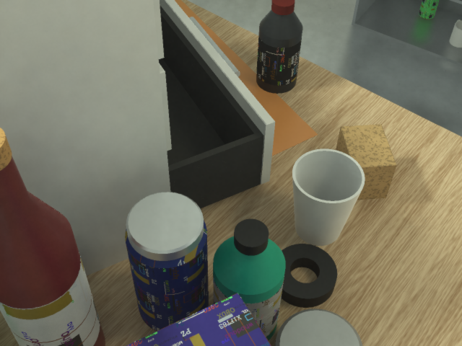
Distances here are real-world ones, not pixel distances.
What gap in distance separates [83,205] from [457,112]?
193.2cm

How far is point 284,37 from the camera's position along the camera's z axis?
0.811 metres

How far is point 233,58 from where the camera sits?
934mm

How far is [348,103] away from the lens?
87.2cm

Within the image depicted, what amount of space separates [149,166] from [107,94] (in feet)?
0.359

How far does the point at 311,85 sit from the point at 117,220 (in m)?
0.392

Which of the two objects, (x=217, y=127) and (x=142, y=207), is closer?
(x=142, y=207)

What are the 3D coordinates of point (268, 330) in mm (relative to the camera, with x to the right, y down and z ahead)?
(38, 157, 611)

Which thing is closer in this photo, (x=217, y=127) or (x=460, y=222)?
(x=460, y=222)

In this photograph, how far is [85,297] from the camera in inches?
21.00

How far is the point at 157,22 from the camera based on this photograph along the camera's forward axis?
51.1 cm

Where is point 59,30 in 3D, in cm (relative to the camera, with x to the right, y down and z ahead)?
(-12.6, -10.5, 45.3)

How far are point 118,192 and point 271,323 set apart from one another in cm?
19.7

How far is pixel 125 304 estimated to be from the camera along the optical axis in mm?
656

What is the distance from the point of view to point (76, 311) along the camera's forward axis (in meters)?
0.523

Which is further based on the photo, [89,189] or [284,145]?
[284,145]

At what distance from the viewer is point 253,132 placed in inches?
27.35
